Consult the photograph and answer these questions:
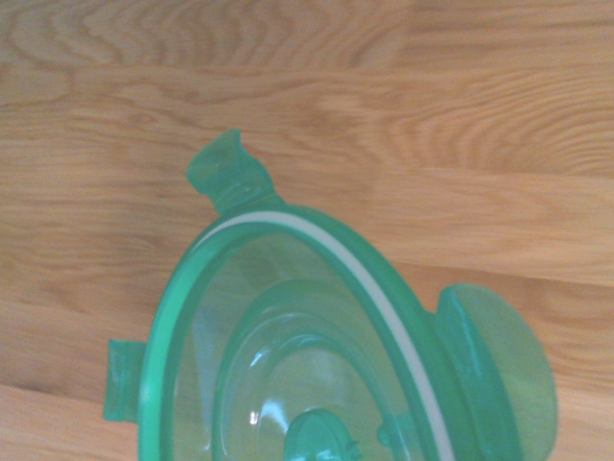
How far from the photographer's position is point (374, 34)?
0.303 m

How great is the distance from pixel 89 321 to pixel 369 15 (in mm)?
227

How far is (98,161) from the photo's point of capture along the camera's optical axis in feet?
1.145

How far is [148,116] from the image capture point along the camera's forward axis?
1.131 feet

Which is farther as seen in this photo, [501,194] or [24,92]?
[24,92]

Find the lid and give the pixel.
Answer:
(289, 365)

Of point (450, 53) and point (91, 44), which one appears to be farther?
point (91, 44)

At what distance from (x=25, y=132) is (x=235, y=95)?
0.144 metres

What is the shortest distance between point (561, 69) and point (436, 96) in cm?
5.7

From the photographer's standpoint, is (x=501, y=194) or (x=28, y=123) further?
(x=28, y=123)

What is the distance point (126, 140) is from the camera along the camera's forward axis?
13.62 inches

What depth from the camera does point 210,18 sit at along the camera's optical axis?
344mm

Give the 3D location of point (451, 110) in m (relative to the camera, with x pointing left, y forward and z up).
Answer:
(-0.070, 0.287, 0.056)

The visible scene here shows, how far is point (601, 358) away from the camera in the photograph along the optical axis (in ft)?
0.808

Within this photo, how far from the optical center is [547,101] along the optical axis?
0.269 meters

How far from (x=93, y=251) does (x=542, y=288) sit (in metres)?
0.241

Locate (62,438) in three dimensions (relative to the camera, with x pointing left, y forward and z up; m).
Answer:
(0.134, 0.321, -0.117)

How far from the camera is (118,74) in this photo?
1.177 ft
